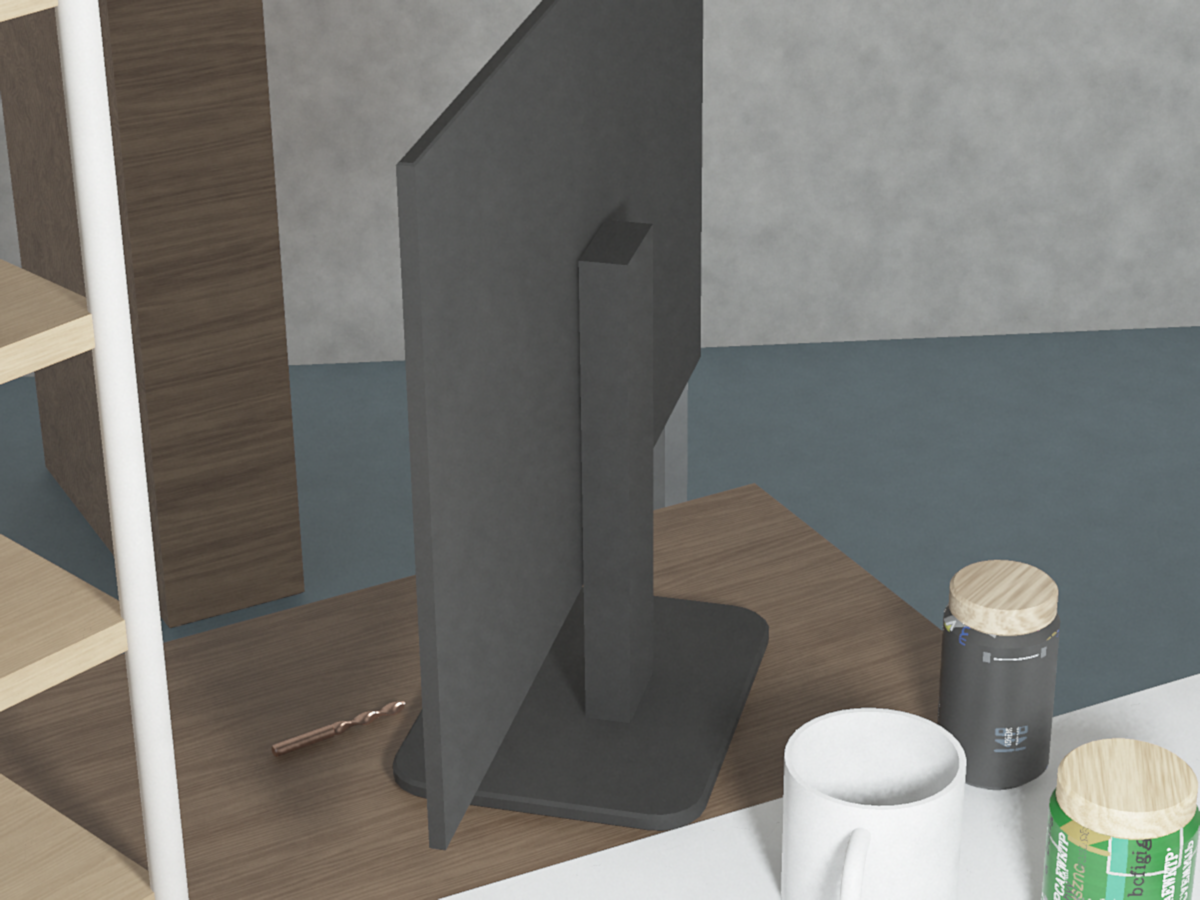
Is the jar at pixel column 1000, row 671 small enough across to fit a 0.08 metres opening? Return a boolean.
true
